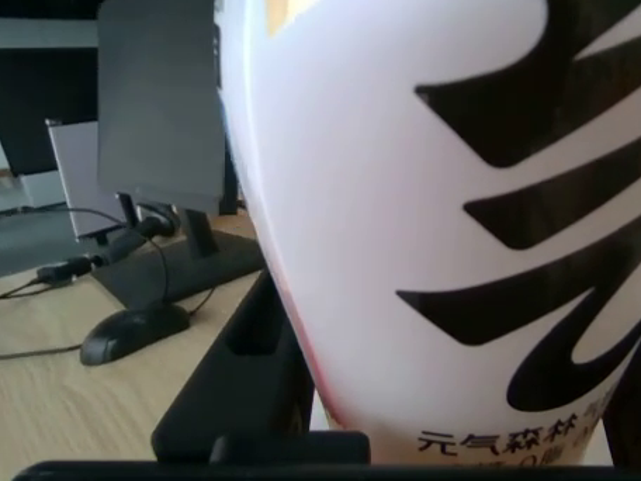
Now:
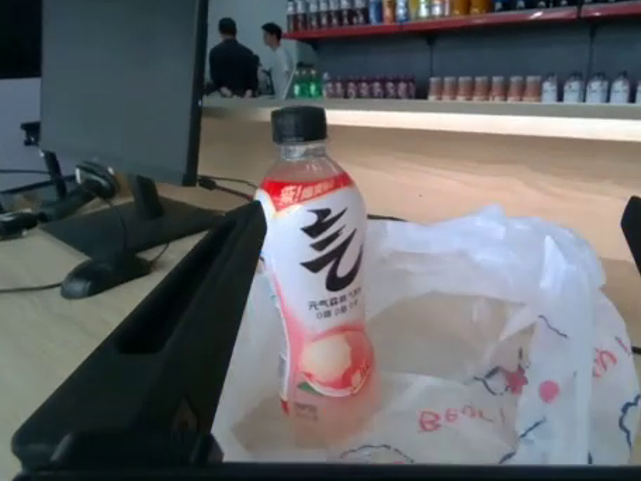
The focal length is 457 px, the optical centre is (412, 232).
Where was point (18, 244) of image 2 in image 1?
[66, 293]
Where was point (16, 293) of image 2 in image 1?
[35, 357]
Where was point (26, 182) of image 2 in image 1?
[101, 225]
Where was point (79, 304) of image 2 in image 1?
[97, 373]
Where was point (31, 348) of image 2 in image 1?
[12, 447]
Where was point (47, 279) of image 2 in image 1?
[75, 337]
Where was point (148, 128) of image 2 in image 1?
[185, 148]
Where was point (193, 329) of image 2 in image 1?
on the gripper
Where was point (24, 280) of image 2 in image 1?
[51, 339]
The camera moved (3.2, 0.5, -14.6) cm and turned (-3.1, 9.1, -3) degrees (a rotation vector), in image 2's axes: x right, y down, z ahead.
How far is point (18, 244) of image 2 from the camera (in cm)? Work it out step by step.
Match in image 1: (66, 293)
Lens distortion: small
Without the rotation = (66, 293) rotated by (3.1, -9.1, 3) degrees = (-65, 252)
Parallax in x = -65 − 18 = -83 px
Pixels from centre = -65 − 412 = -477 px
Depth = (focal length × move right − pixels from centre × move ahead) / parallax = (457 × 3.2 − (-477) × (-14.6)) / (-83) = (1462.4 − 6964.2) / (-83) = -5501.8 / (-83) = 66.3 cm
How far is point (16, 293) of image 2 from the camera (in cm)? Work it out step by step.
Match in image 1: (35, 357)
Lens distortion: small
Without the rotation = (35, 357) rotated by (3.1, -9.1, 3) degrees = (-107, 324)
Parallax in x = -107 − 16 = -123 px
Pixels from centre = -107 − 412 = -519 px
Depth = (focal length × move right − pixels from centre × move ahead) / parallax = (457 × 3.2 − (-519) × (-14.6)) / (-123) = (1462.4 − 7577.4) / (-123) = -6115 / (-123) = 49.7 cm
